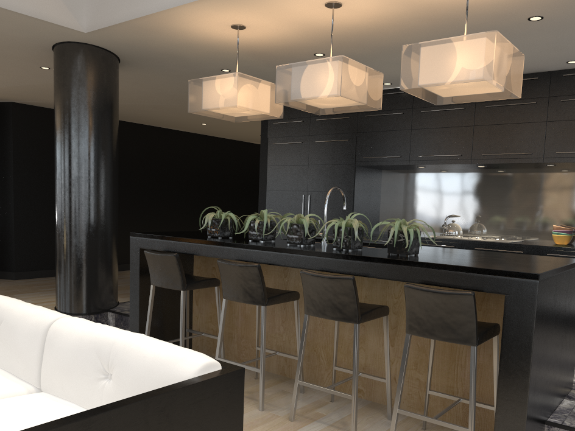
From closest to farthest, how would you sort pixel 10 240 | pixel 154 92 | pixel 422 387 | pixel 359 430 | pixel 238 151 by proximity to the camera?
pixel 359 430 → pixel 422 387 → pixel 154 92 → pixel 10 240 → pixel 238 151

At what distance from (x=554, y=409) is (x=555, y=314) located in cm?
63

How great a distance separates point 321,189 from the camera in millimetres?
6991

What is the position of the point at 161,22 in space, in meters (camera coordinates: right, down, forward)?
(-0.99, -1.52, 4.41)

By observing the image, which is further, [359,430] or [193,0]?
[193,0]

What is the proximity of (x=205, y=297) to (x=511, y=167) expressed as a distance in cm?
373

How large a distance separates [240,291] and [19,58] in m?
3.94

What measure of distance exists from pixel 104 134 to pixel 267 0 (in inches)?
88.8

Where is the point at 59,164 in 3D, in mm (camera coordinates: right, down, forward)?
(-2141, -474, 5138)

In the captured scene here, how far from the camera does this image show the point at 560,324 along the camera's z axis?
2.93 m

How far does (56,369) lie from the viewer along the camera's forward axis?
2.25 m

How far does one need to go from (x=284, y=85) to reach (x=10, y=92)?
217 inches

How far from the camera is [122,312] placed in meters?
5.25

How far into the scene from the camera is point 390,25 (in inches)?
168

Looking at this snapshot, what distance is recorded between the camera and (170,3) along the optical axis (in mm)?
4090

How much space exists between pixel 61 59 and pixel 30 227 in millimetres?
4357

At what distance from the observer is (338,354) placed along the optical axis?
3817 mm

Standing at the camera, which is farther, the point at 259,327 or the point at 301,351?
the point at 259,327

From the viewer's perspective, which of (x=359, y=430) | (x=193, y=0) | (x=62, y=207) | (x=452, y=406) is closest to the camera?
(x=452, y=406)

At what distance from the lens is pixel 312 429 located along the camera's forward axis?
3139 mm

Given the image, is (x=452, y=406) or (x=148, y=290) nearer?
(x=452, y=406)

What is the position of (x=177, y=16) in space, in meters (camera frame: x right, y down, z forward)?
(-0.84, -1.51, 4.27)

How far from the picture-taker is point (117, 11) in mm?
4484
